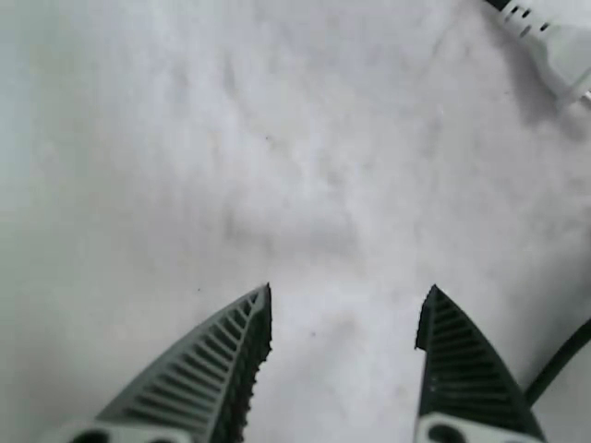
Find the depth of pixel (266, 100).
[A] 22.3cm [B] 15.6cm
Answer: [B] 15.6cm
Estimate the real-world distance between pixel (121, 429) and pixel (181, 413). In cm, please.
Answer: 1.1cm
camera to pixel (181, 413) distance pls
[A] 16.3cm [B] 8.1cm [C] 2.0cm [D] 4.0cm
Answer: [B] 8.1cm
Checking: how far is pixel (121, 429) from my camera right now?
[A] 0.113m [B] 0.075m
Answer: [B] 0.075m
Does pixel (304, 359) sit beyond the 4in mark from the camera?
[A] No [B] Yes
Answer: [B] Yes
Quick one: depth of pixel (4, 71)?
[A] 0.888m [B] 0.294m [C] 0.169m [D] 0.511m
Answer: [C] 0.169m
